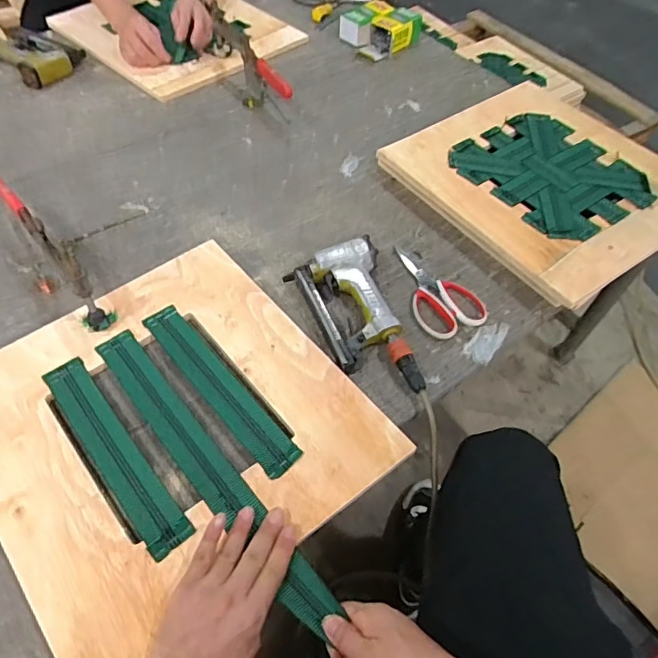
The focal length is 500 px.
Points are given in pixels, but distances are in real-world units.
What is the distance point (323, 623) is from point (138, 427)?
309 mm

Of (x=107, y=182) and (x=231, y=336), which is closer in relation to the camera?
(x=231, y=336)

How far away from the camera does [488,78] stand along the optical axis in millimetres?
1128

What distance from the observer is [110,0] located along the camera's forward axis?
1.096 m

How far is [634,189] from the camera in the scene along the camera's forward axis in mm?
808

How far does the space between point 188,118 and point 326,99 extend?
0.284 m

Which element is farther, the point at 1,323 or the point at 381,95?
the point at 381,95

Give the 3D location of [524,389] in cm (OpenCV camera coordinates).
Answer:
(49.9, 15.6, 123.6)

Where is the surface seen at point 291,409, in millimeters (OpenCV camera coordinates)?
(-44, 99, 600)

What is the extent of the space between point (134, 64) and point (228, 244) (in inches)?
21.10

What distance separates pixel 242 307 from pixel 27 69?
0.733m

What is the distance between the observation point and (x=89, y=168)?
889 mm

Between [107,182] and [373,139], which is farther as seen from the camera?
[373,139]

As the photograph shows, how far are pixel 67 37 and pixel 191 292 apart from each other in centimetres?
80.7

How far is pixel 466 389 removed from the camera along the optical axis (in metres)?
1.245

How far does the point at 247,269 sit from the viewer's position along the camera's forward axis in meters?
0.753

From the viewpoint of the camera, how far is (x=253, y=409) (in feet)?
1.983

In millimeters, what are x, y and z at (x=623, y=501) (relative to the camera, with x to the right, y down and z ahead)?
(647, 379, 1047)

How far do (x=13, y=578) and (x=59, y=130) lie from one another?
78.9 cm

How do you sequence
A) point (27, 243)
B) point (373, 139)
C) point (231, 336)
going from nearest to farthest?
point (231, 336), point (27, 243), point (373, 139)

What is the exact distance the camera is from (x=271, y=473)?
552mm

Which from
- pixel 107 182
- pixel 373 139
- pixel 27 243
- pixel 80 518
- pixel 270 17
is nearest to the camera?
pixel 80 518

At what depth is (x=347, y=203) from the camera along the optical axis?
33.71 inches
